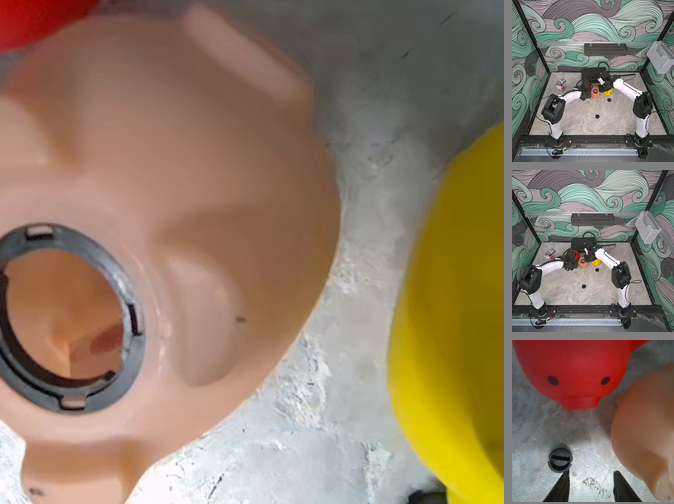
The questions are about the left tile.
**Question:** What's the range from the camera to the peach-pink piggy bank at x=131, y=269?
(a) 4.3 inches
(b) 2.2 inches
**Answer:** (a) 4.3 inches

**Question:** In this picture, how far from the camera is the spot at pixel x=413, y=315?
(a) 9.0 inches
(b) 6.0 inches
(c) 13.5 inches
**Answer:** (b) 6.0 inches

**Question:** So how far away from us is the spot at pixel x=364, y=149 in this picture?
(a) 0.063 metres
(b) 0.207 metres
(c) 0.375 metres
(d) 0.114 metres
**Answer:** (b) 0.207 metres

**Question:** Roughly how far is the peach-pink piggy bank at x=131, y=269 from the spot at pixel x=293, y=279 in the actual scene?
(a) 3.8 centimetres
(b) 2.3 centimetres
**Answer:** (a) 3.8 centimetres

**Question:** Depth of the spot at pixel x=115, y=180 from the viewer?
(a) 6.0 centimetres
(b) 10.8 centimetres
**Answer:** (b) 10.8 centimetres

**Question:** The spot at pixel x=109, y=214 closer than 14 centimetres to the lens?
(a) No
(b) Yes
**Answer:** (b) Yes

